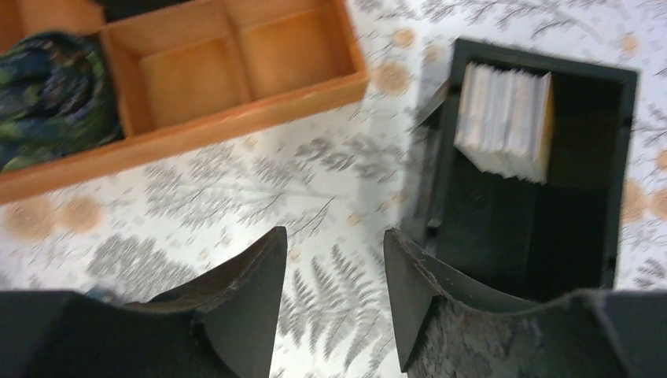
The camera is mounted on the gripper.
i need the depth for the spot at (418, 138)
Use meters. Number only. 0.286
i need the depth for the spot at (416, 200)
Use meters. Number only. 0.284
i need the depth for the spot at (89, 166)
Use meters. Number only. 0.245
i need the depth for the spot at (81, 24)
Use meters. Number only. 0.278
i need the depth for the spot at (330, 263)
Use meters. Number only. 0.279
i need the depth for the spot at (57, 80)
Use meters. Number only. 0.212
